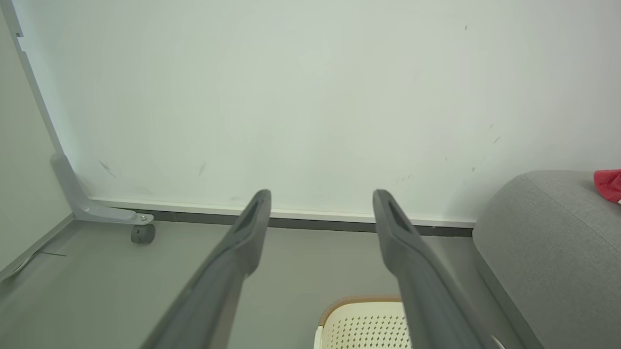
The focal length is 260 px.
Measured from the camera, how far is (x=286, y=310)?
56.1 centimetres

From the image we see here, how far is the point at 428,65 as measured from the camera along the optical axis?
1.865 ft

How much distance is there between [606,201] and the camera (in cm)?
41.7

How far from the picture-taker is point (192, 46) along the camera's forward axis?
56.1cm

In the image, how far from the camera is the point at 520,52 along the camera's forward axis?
54.8 cm

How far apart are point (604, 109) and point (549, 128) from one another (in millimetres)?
150

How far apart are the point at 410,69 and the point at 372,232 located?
47.2cm

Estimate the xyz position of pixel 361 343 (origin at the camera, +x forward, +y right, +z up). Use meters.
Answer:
(0.480, 0.104, -0.341)

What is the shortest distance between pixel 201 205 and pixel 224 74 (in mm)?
375

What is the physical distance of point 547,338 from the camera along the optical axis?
15.82 inches

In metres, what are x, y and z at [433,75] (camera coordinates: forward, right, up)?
(0.577, 0.284, 0.229)

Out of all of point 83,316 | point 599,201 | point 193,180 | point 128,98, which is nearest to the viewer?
point 599,201

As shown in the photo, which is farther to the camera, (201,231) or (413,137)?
(201,231)

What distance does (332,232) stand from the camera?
78.4 cm

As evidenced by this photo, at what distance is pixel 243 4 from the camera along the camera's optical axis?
1.721 feet

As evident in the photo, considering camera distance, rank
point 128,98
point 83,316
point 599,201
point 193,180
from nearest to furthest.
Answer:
point 599,201
point 83,316
point 128,98
point 193,180

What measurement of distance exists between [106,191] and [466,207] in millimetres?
1064

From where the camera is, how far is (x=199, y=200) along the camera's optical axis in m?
0.744

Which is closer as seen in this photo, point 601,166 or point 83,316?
point 83,316

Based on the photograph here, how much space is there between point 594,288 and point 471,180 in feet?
1.285

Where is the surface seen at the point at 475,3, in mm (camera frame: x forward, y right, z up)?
(509, 341, 355)

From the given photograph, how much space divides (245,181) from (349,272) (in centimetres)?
37.9

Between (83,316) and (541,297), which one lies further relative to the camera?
(83,316)
